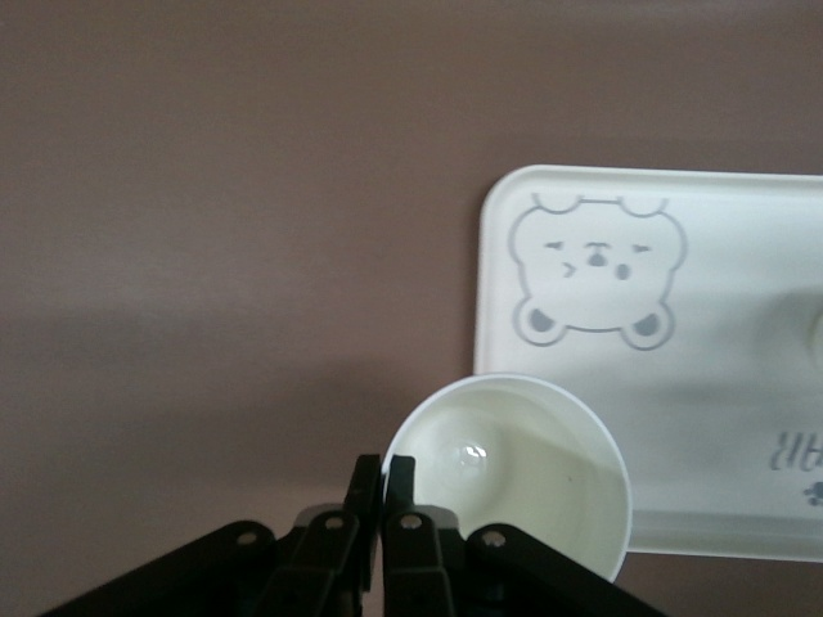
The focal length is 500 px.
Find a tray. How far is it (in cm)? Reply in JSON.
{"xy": [656, 292], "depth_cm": 29.2}
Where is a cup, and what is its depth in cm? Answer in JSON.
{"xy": [507, 449], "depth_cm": 22.4}
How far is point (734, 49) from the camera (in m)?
0.290
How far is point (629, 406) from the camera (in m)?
0.294
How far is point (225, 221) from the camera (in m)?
0.301
